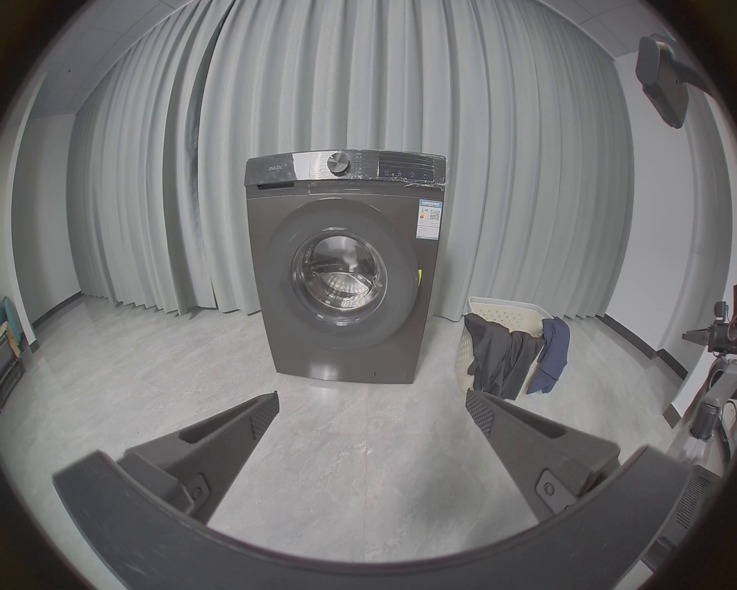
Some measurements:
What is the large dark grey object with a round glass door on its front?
It is a front-loading washing machine.
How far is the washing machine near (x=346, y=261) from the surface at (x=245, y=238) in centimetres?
About 85.9 centimeters
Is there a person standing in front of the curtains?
No, there isn't.
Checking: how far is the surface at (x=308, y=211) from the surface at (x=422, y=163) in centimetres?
About 34.0 centimeters
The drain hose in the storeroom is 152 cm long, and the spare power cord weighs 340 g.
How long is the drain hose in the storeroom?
The drain hose in the storeroom is 152 cm long.
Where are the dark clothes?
The dark clothes are hanging over the edge of the light-coloured basket.
